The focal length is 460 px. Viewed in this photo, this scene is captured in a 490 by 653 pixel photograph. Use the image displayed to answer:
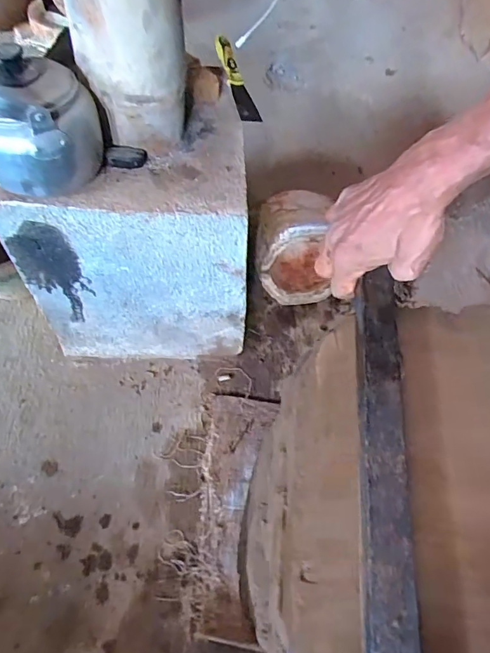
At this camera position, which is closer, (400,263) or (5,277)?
(400,263)

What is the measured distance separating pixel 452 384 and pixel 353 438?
0.10m

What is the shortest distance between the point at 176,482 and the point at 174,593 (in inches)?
6.74

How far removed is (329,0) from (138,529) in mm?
1970

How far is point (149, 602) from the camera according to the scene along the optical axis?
0.71m

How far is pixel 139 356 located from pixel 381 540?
700 mm

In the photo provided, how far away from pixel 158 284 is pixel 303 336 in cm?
38.1

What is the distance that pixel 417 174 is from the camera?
347mm

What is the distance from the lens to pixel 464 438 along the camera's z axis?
0.36m

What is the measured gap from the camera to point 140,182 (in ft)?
2.06

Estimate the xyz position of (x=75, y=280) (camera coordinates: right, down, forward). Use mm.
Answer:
(-264, -71, 722)

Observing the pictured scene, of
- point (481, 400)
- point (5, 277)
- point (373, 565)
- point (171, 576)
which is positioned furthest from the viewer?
point (5, 277)

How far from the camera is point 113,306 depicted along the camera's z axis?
78.8 centimetres

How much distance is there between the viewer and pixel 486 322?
1.337 ft

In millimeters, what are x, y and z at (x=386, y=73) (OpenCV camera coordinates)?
(465, -831, 1511)

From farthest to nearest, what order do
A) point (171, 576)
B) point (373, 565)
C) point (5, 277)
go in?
point (5, 277)
point (171, 576)
point (373, 565)

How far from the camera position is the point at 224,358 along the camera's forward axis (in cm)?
94.1

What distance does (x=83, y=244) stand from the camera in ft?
2.15

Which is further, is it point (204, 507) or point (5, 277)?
point (5, 277)

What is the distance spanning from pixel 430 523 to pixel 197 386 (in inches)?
24.91

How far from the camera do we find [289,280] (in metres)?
1.03

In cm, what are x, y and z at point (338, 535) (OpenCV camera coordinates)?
(6.7, 15.1, 33.2)

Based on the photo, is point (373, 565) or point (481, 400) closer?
point (373, 565)
